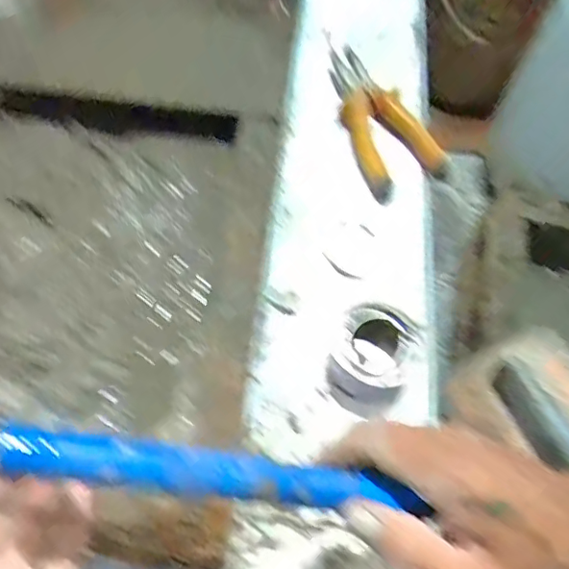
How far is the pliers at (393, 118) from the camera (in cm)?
59.7
